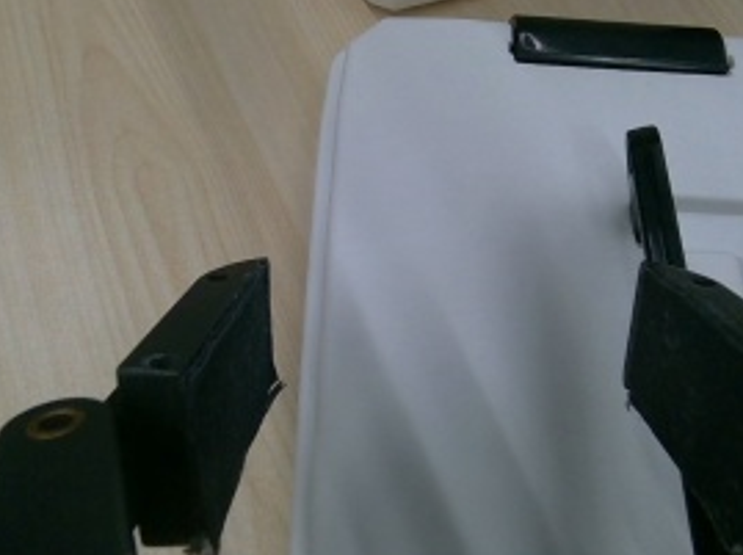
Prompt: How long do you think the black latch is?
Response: 6.9 cm

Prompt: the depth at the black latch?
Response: 18.3 cm

